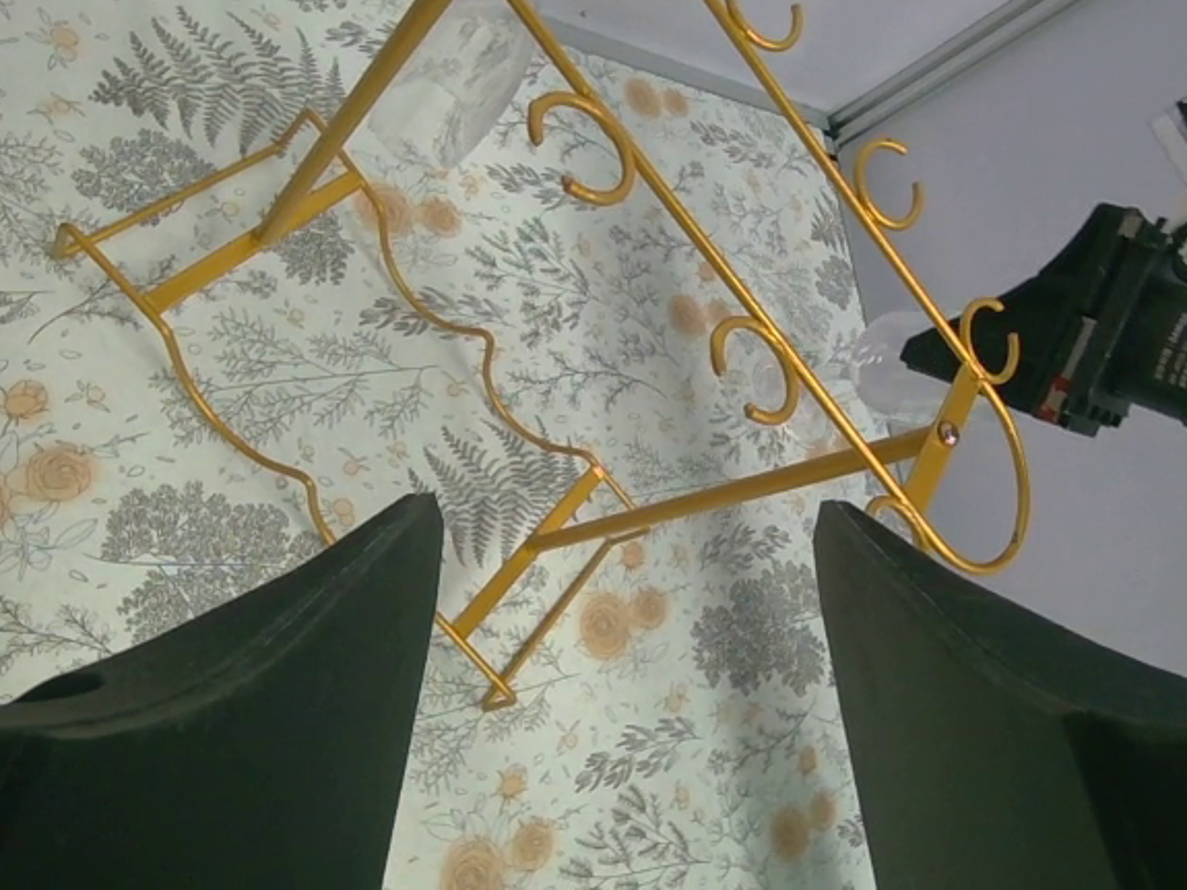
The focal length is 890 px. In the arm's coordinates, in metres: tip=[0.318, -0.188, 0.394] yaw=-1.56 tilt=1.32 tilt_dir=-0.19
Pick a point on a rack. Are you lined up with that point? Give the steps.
Rack: pixel (605, 529)
Spot straight below the gripper: (153, 670)
Offset right in the image ~ 0.180 m
Offset up in the image ~ 0.075 m
Image right, in the arm's axes = (cos(yaw), sin(yaw)) = (cos(-1.56), sin(-1.56)) = (0.011, -1.000)
Image up, in the arm's axes = (-sin(yaw), cos(yaw)) = (1.000, 0.011)
Move = offset right * image right + offset up * image up = 0.180 * (0.011, -1.000) + 0.075 * (1.000, 0.011) = (0.077, -0.179) m
Target = tip + move = (0.318, -0.188) + (0.077, -0.179) = (0.395, -0.367) m
Length of the move = sqrt(0.077**2 + (-0.179)**2) = 0.195 m
Lined up (within 0.02 m)? 0.195 >= 0.02, so no
